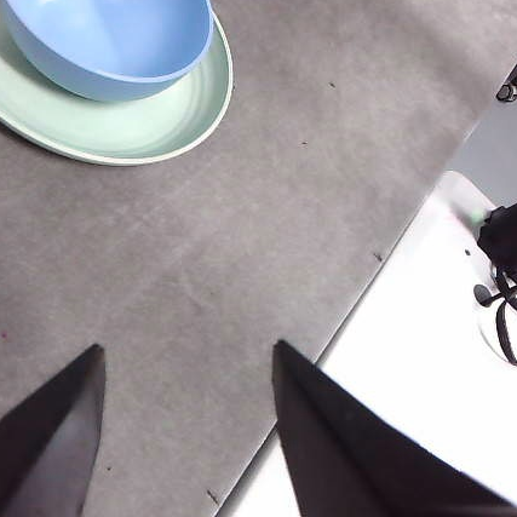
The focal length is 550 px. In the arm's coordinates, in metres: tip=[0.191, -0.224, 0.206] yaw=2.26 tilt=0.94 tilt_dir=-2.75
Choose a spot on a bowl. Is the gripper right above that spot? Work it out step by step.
Bowl: pixel (105, 10)
Spot straight below the gripper: (54, 462)
Error right in the picture: about -0.004 m
Error up in the picture: about 0.300 m
Picture right, in the arm's axes = (cos(yaw), sin(yaw)) = (cos(2.26), sin(2.26)) = (-0.636, 0.772)
Picture up, in the arm's axes = (-sin(yaw), cos(yaw)) = (-0.772, -0.636)
Move = error right * picture right + error up * picture up = -0.004 * (-0.636, 0.772) + 0.300 * (-0.772, -0.636) = (-0.229, -0.194) m
New position = tip + move = (0.191, -0.224) + (-0.229, -0.194) = (-0.038, -0.418) m
Length of the move = sqrt((-0.229)^2 + (-0.194)^2) = 0.300 m
Lined up (within 0.02 m)? 0.300 >= 0.02, so no
